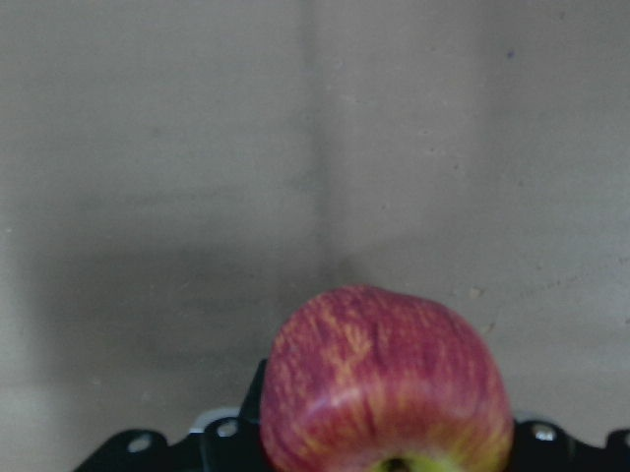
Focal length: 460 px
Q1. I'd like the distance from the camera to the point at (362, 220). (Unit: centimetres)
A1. About 14.6cm.

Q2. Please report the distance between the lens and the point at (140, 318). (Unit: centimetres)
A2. The point at (140, 318) sits about 15.1cm away.

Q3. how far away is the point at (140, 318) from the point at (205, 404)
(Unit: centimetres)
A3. Close to 3.7cm.

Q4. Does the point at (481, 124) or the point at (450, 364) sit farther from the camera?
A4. Looks like the point at (481, 124).

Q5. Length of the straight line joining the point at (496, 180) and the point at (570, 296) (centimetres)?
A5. It comes to 4.7cm.

